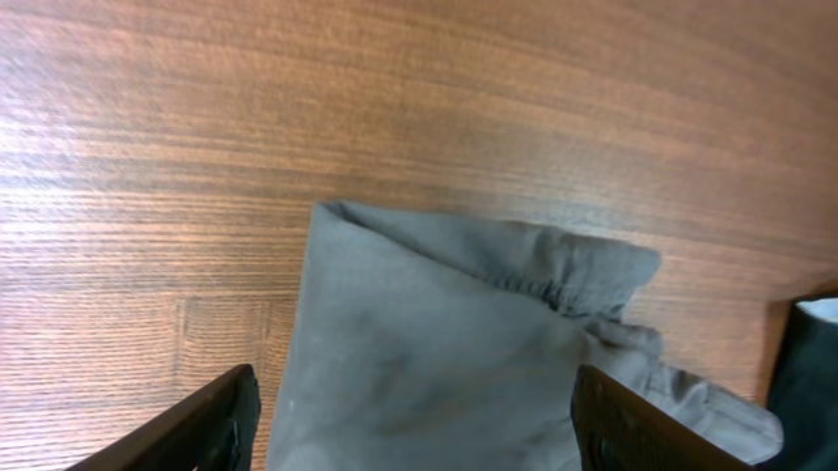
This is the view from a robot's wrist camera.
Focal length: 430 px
Question: what depth is the grey cloth at (458, 309) at
Answer: 9.0 inches

Question: Checking alignment with the grey cloth at (458, 309): does the arm go left or right?
Answer: Right

